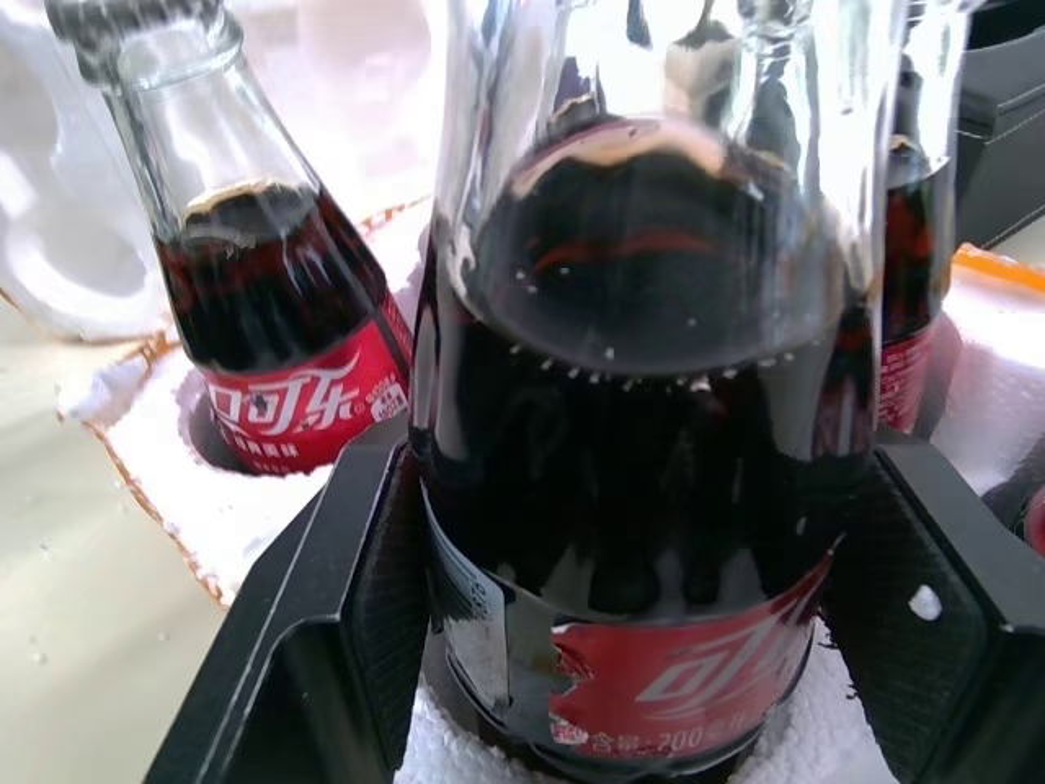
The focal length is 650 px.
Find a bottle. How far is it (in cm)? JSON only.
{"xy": [296, 335], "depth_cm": 13.8}
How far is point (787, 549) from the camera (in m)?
0.061
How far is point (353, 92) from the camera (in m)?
0.298
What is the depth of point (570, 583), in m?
0.060
